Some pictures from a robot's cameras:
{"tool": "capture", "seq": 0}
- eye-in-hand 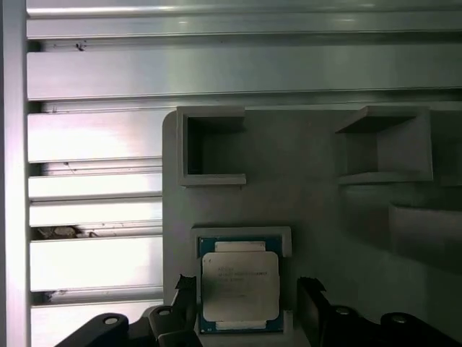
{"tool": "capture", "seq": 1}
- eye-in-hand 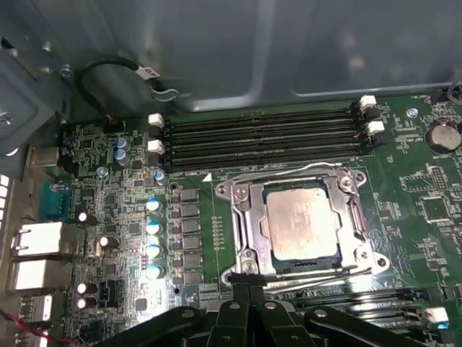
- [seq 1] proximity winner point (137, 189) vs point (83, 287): Point (83, 287)
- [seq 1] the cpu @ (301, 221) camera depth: 18.0 centimetres
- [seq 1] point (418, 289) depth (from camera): 16.7 centimetres
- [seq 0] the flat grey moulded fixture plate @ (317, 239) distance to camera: 17.6 centimetres
